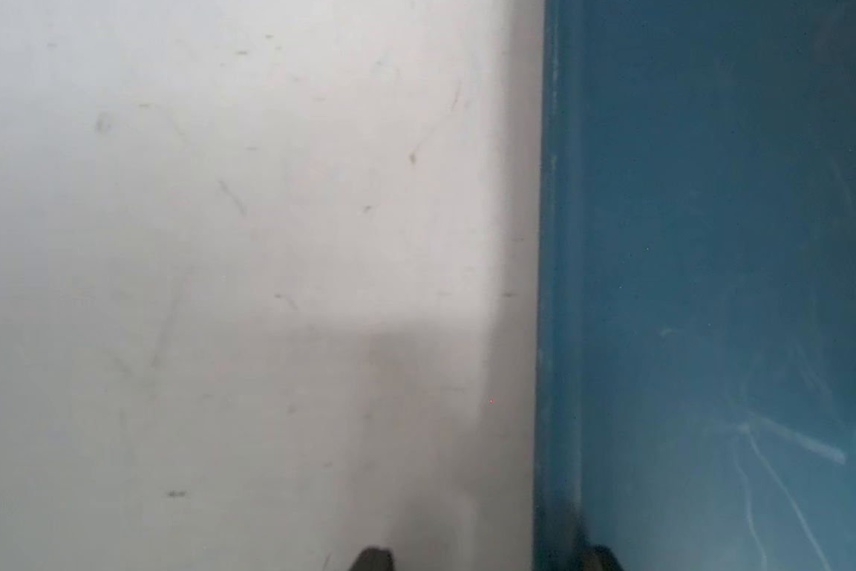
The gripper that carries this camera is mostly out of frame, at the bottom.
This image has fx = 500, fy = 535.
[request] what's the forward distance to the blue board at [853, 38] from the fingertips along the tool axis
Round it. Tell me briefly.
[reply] 0.06 metres in the pointing direction.
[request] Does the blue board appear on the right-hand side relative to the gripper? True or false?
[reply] true
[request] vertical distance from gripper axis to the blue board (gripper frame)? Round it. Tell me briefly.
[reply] Target offset 0.08 metres up.
